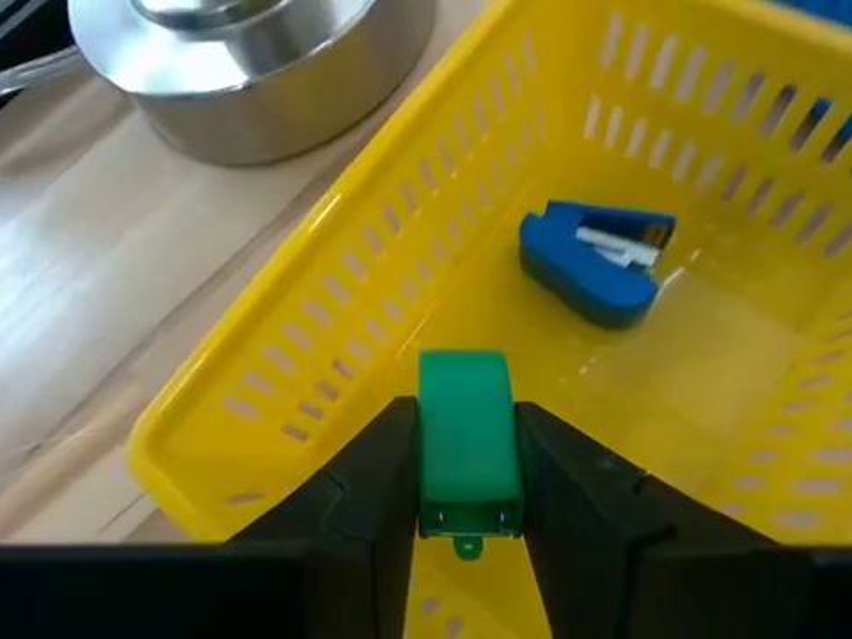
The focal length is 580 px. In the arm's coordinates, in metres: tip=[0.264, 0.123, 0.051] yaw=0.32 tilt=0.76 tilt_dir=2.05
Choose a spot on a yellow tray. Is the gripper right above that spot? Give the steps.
Yellow tray: pixel (781, 391)
Where the gripper would land: (466, 425)
Offset right in the picture ~ 0.077 m
Offset up in the picture ~ 0.015 m
Picture right, in the arm's axes = (cos(yaw), sin(yaw)) = (cos(0.32), sin(0.32)) = (0.949, 0.315)
Picture up, in the arm's axes = (-sin(yaw), cos(yaw)) = (-0.315, 0.949)
Move = offset right * picture right + offset up * picture up = 0.077 * (0.949, 0.315) + 0.015 * (-0.315, 0.949) = (0.068, 0.038) m
New position = tip + move = (0.264, 0.123) + (0.068, 0.038) = (0.332, 0.161) m
Length of the move = sqrt(0.068**2 + 0.038**2) = 0.078 m
Lined up (within 0.02 m)? 0.078 >= 0.02, so no
